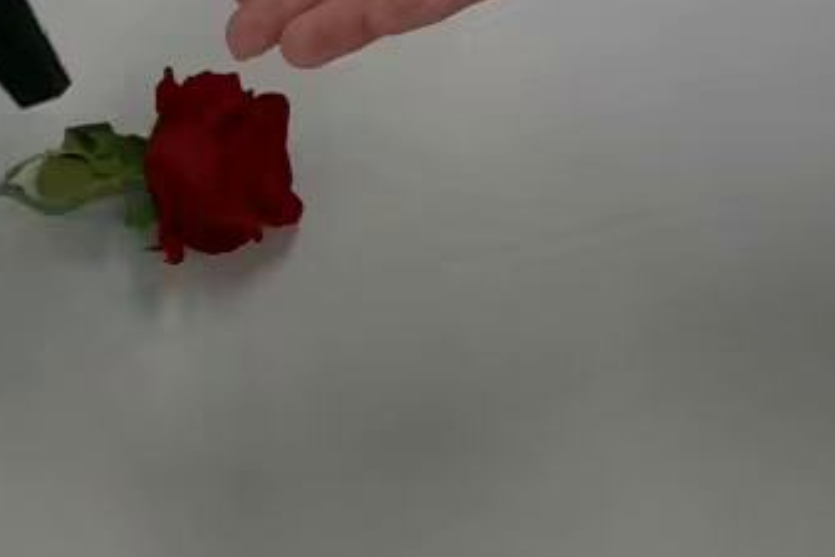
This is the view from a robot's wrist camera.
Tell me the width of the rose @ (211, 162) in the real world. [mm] 66
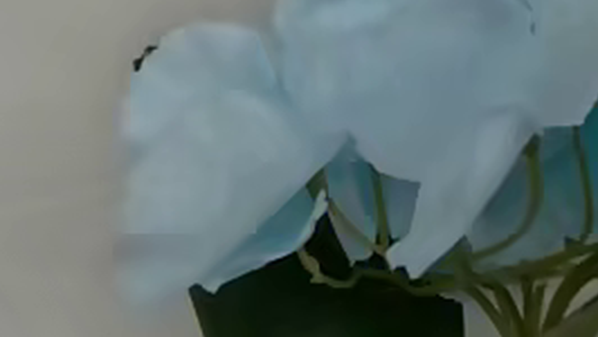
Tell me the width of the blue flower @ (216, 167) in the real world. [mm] 32
